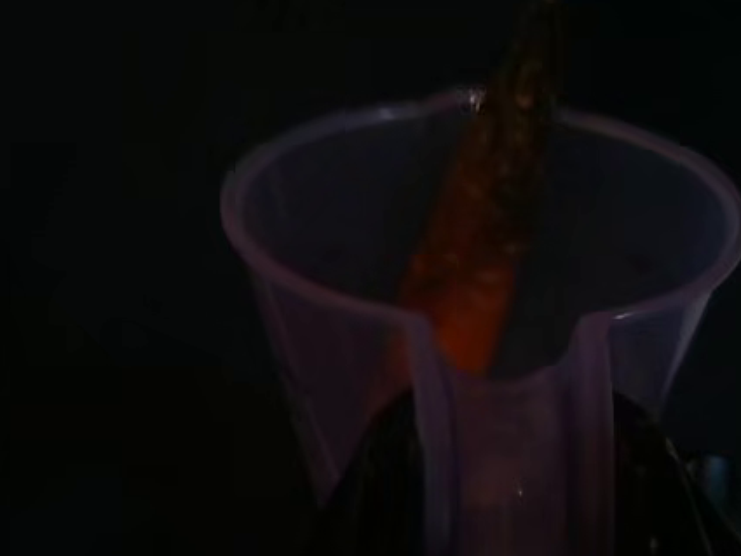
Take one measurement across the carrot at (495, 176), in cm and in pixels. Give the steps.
Actual span ~ 2.0 cm
Opposite edges: (451, 163), (536, 189)
Apparent span = sqrt((536 - 451)**2 + (189 - 163)**2) = 89 px
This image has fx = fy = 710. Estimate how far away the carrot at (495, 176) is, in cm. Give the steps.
Depth = focal length * actual span / apparent span = 710 * 2.0 / 89 = 16.0 cm
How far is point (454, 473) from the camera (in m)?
0.084
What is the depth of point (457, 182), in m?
0.159
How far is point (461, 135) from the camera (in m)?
0.163
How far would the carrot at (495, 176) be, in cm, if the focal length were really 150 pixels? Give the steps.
Depth = focal length * actual span / apparent span = 150 * 2.0 / 89 = 3.4 cm
